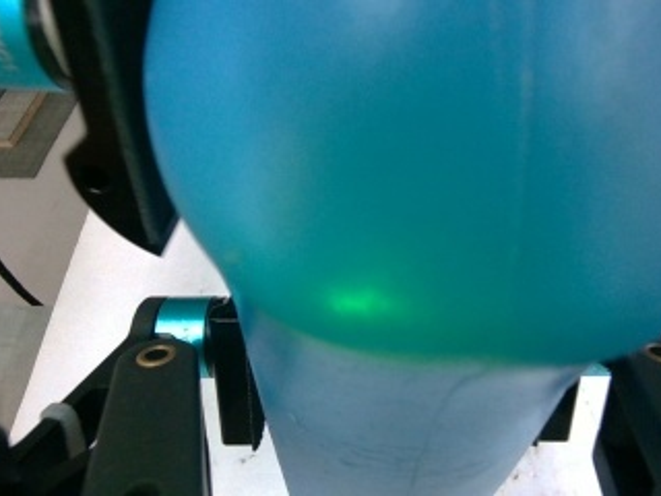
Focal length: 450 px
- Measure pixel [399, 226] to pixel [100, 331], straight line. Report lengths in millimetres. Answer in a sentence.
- The distance from pixel [399, 226] to pixel [100, 331] is 261mm.
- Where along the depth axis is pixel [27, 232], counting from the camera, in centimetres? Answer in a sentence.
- Pixel [27, 232] lies at roughly 104.6cm from the camera.
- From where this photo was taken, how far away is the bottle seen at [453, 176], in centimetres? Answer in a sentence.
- The z-distance from the camera to the bottle seen at [453, 176] is 4.7cm.
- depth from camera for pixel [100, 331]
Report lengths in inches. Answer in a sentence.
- In this image, the depth of pixel [100, 331] is roughly 10.3in.
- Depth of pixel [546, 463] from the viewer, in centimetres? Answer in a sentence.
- Pixel [546, 463] is at a depth of 21.7cm.
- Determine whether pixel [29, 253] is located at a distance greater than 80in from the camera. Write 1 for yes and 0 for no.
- 0
